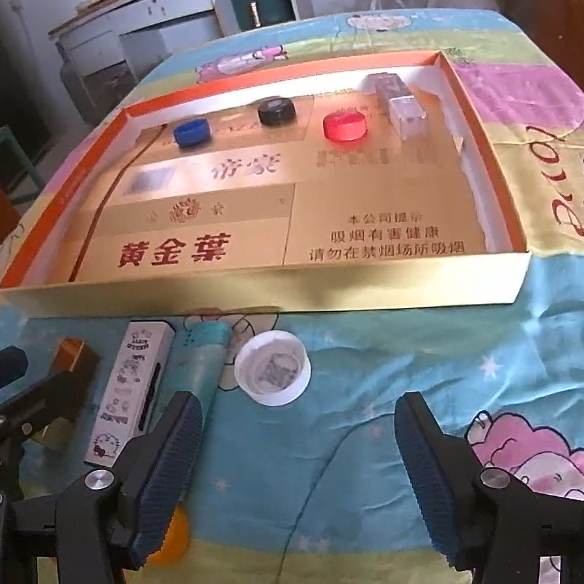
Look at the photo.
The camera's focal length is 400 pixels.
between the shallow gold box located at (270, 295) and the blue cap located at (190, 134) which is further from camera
The blue cap.
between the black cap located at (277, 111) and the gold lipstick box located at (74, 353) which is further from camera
The black cap.
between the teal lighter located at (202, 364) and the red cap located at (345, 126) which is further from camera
The red cap.
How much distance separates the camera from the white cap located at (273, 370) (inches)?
6.4 in.
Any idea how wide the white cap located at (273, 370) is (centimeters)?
3.2 cm.
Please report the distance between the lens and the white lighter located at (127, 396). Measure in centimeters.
16.9 cm.
